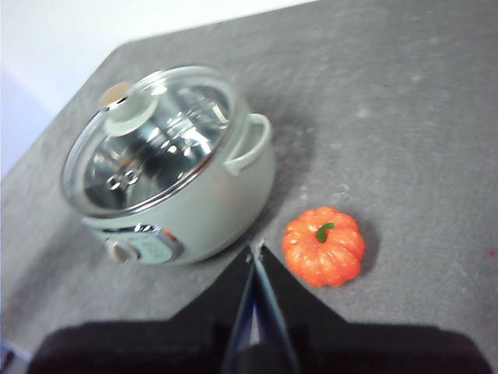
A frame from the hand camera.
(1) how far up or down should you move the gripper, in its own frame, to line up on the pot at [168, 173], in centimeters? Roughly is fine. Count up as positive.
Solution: -11
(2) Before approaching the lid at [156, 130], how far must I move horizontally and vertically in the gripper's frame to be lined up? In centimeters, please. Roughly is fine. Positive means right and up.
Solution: -14, -4
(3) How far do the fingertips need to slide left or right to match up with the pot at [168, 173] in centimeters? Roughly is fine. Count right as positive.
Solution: -13
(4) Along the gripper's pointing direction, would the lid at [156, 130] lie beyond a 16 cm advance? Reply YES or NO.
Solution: YES
